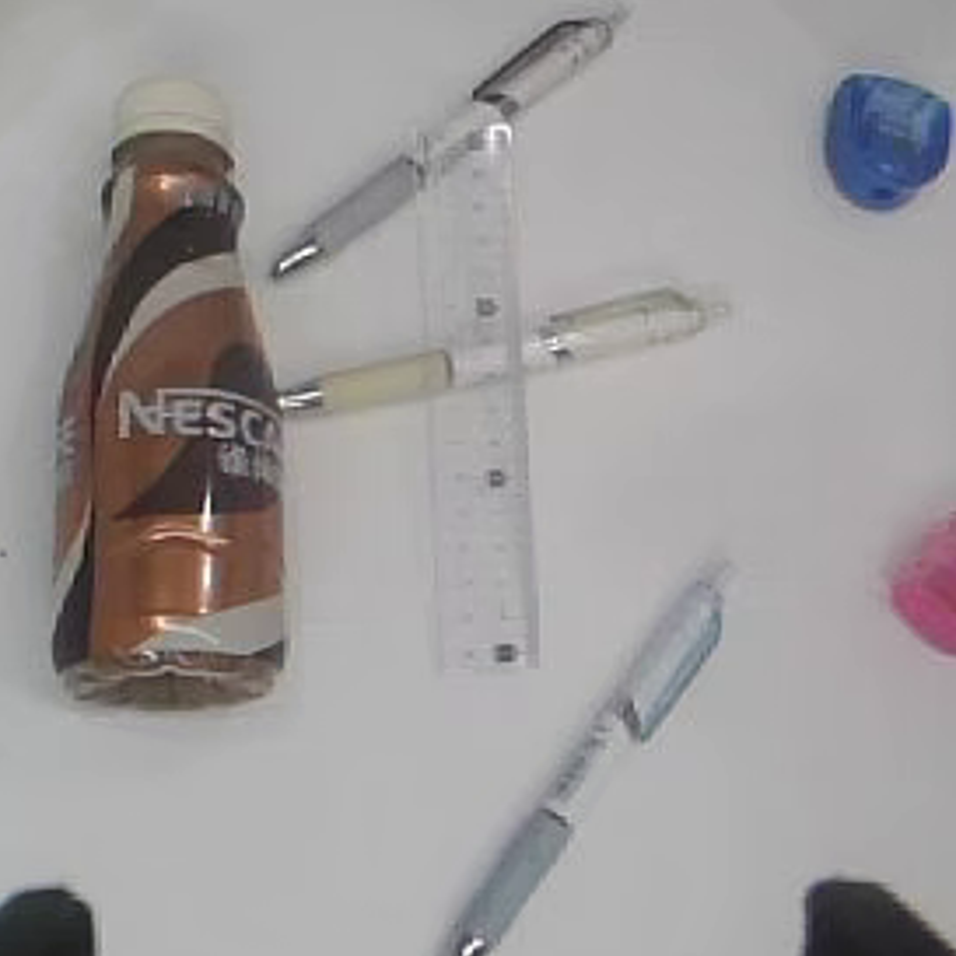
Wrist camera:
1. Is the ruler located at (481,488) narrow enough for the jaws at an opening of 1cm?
Nope.
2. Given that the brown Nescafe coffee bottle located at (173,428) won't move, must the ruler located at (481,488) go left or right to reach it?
Left.
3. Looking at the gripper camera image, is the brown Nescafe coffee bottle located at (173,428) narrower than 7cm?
Yep.
